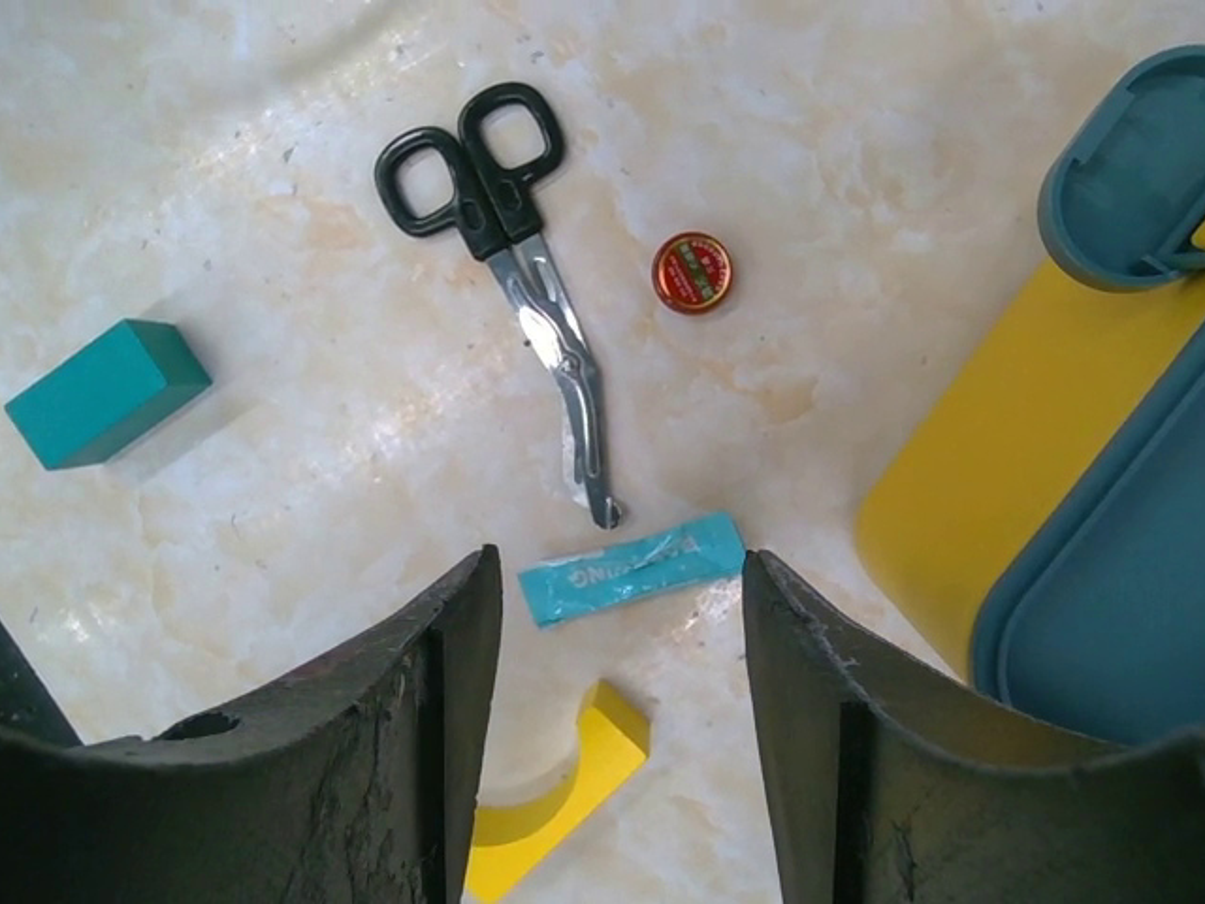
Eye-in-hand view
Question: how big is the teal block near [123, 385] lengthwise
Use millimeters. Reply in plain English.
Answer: The estimate for the length of the teal block near [123, 385] is 55 millimeters.

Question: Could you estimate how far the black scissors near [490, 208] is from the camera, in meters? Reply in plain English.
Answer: Seen from the camera, the black scissors near [490, 208] lies at a depth of 0.264 meters.

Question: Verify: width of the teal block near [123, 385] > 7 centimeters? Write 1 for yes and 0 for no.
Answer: 0

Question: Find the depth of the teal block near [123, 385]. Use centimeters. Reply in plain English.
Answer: In this image, the depth of the teal block near [123, 385] is roughly 25.1 centimeters.

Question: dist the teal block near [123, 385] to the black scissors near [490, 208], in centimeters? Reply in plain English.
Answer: A string stretched from the teal block near [123, 385] to the black scissors near [490, 208] would measure 12.7 centimeters.

